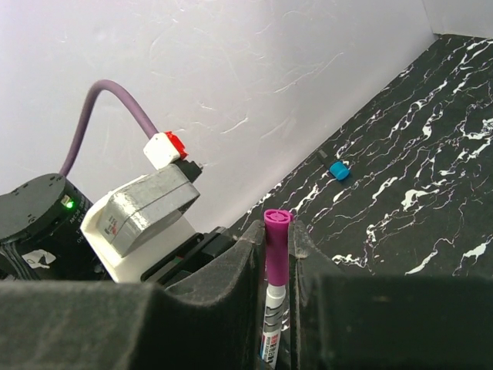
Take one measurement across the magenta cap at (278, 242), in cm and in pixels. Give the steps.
Physical span: about 3.4 cm
Endpoints: (278, 210), (278, 285)
Span in the image = 285 - 210 = 75 px
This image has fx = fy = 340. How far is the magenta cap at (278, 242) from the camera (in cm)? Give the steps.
Depth = focal length * physical span / span in the image = 340 * 3.4 / 75 = 15.4 cm
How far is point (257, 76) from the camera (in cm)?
62.1
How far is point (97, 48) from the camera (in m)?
0.501
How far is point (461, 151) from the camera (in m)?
0.506
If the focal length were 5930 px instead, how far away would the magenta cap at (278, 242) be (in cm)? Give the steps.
Depth = focal length * physical span / span in the image = 5930 * 3.4 / 75 = 268.8 cm
